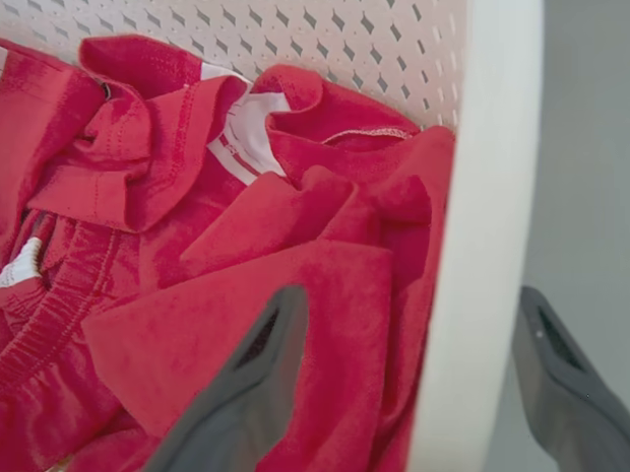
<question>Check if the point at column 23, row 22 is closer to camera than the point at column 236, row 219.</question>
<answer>no</answer>
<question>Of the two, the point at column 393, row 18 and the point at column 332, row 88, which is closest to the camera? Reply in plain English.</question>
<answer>the point at column 393, row 18</answer>
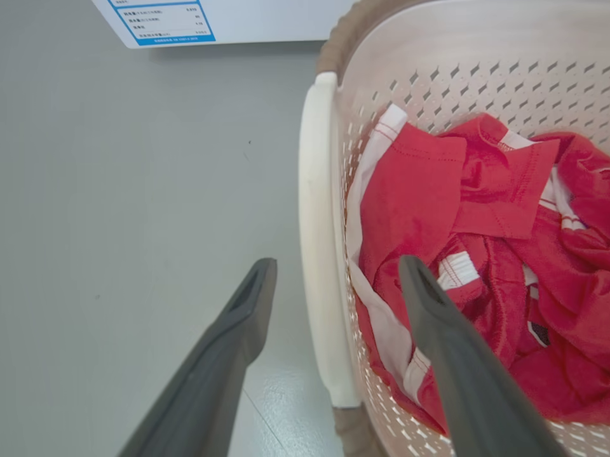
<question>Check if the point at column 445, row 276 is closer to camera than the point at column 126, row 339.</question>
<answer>yes</answer>
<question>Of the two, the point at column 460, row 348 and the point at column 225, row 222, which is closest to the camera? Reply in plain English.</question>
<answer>the point at column 460, row 348</answer>
